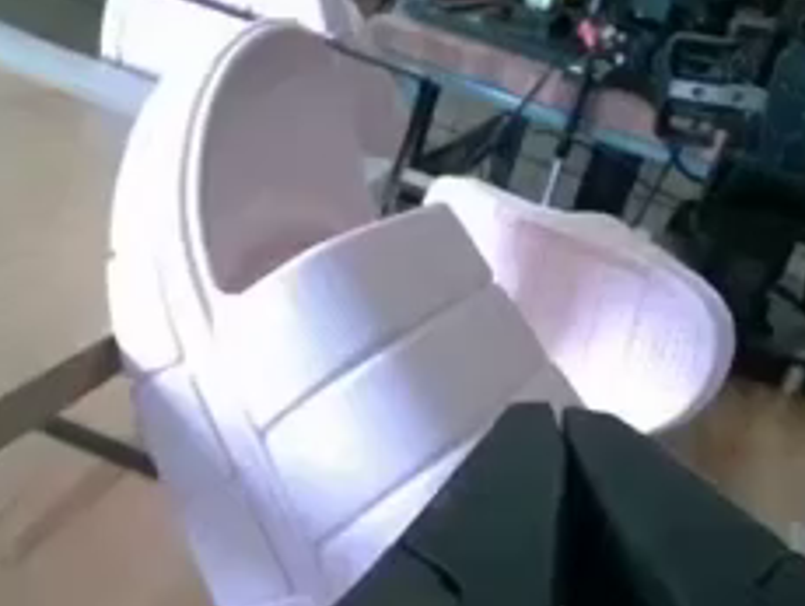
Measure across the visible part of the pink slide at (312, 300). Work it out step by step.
Physical span ≈ 7.8 cm
Edges: (141, 415), (447, 211)
Apparent span = √((447 − 141)² + (415 − 211)²) = 368 px
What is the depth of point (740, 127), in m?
0.709
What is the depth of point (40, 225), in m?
0.246
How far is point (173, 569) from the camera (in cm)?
38.0
